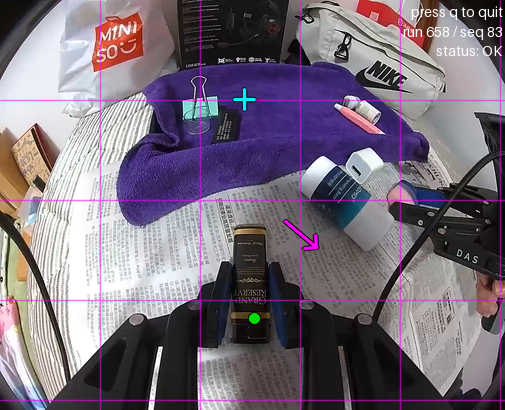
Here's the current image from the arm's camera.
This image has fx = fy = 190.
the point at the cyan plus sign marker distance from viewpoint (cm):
22
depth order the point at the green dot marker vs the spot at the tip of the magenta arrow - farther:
spot at the tip of the magenta arrow
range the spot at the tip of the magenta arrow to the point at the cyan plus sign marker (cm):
21
